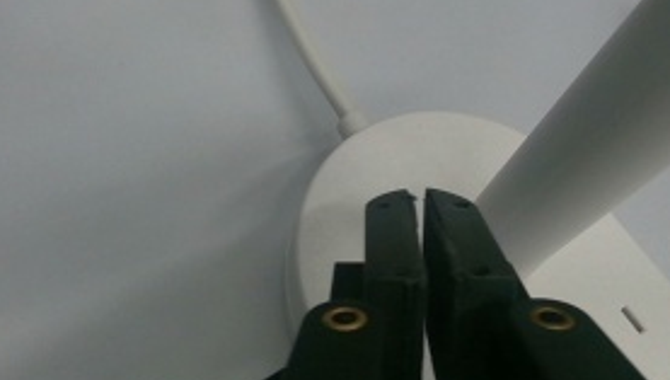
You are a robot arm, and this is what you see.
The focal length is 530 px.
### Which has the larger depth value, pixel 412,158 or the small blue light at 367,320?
not in this picture

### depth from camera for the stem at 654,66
7.2 cm

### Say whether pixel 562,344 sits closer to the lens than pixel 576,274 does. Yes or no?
yes

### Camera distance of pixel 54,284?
14.6 cm

